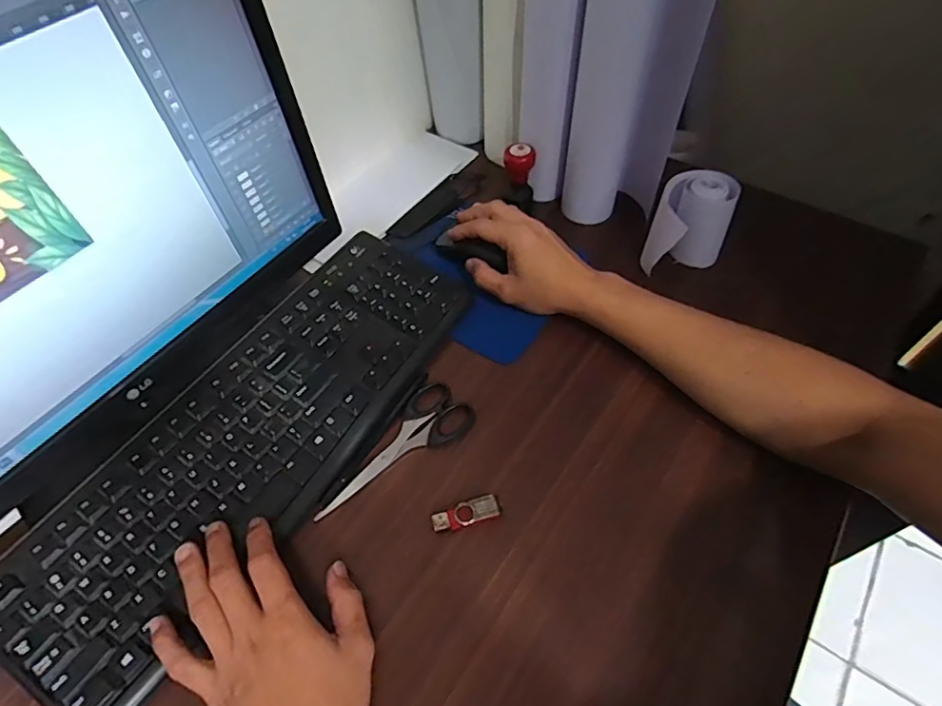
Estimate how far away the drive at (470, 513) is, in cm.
41.6
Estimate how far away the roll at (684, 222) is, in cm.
54.1
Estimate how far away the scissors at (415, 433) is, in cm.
44.9
